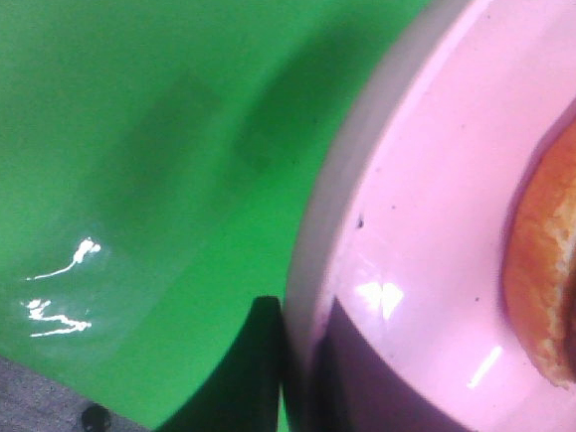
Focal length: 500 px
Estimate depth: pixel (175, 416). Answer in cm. Looks like 6.7cm.
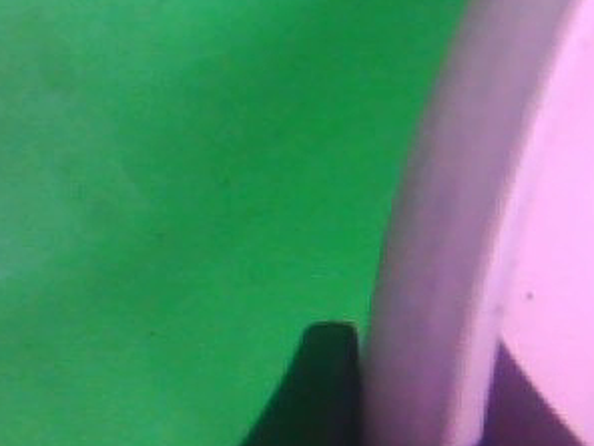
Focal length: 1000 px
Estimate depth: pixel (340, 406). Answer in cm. Looks like 9.7cm.
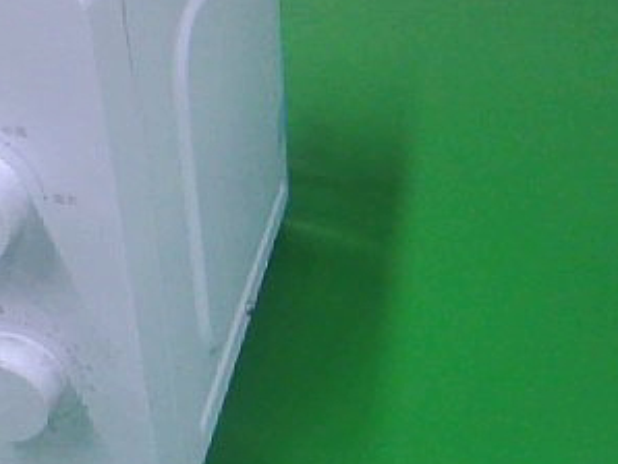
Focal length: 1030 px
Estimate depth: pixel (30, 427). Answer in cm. Looks like 36.0cm.
